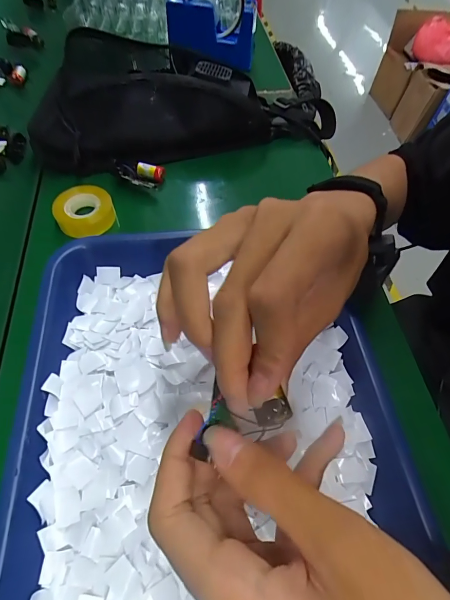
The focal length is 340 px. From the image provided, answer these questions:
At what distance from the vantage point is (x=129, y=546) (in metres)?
0.202

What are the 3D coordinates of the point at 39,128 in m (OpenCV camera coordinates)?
(-0.195, -0.180, 0.354)

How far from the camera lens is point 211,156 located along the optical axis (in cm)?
42.7

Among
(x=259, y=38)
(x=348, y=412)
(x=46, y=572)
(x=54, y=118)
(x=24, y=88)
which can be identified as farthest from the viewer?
(x=259, y=38)

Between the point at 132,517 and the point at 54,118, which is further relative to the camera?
the point at 54,118

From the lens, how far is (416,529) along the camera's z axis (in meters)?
0.208

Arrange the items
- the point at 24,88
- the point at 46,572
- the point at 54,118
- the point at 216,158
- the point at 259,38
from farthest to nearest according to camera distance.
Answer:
the point at 259,38, the point at 24,88, the point at 216,158, the point at 54,118, the point at 46,572

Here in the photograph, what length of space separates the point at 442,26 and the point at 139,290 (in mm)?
2557

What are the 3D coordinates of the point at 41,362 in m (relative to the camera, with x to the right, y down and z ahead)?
(-0.131, 0.044, 0.240)

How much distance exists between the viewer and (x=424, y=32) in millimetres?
1843

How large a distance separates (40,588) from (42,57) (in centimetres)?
68.8

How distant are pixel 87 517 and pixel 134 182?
0.309 metres

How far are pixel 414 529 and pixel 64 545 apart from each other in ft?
0.700

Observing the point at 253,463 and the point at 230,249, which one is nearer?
the point at 253,463

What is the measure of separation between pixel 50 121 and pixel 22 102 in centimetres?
20.1

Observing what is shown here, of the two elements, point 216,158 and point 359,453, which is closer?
point 359,453

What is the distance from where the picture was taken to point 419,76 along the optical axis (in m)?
1.735

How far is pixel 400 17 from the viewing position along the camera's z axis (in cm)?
199.0

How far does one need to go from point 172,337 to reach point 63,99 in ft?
1.095

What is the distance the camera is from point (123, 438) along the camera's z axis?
0.220 metres

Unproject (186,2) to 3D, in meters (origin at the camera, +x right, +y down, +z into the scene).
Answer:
(-0.056, -0.433, 0.489)

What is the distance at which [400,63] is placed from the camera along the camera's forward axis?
2089mm

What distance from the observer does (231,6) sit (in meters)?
0.656
